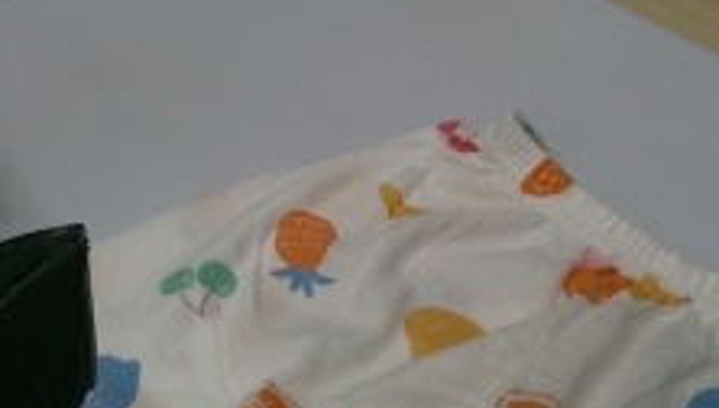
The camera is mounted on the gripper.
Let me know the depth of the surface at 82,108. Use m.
0.361 metres
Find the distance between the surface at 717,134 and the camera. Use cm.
30.3 centimetres
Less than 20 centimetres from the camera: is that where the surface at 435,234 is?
no
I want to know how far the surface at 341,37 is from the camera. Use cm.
37.8 centimetres
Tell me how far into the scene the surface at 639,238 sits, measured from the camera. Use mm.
258 millimetres
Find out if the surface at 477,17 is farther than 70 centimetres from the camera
no
